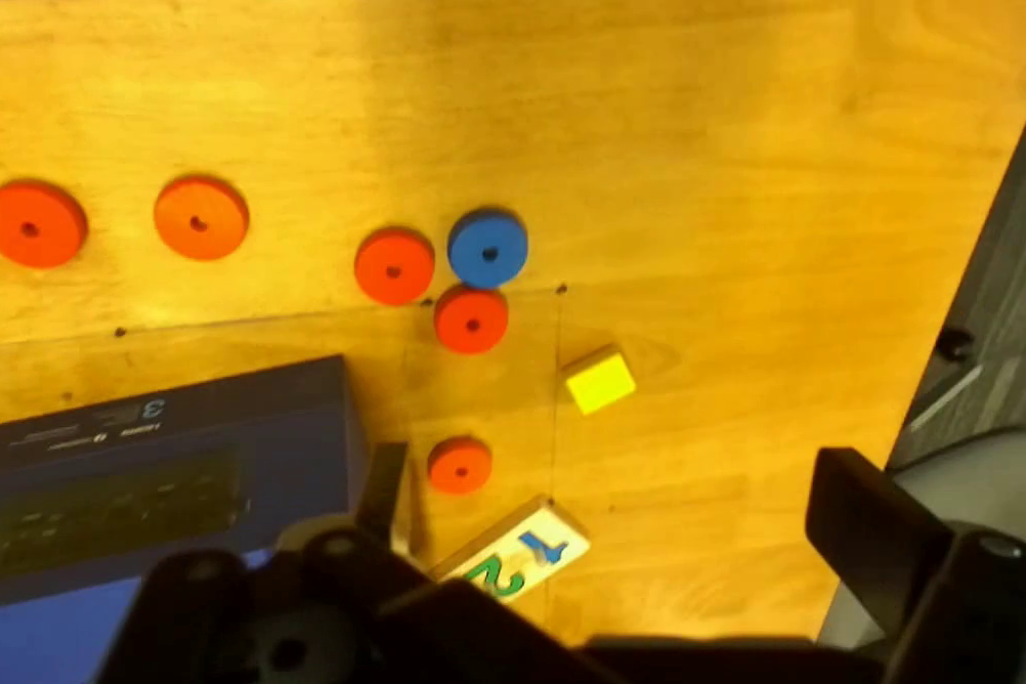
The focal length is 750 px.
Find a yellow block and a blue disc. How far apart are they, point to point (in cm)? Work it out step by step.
Yellow block: pixel (599, 380), depth: about 40.3 cm
Blue disc: pixel (488, 250), depth: about 35.5 cm
Gap across the image: about 8.7 cm
Depth gap = 40.3 - 35.5 = 4.8 cm
Total distance = sqrt(gap across the image^2 + depth gap^2) = sqrt(8.7^2 + 4.8^2) = 9.9 cm
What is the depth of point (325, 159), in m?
0.322
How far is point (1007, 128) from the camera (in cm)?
36.3
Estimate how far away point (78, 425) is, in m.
0.361
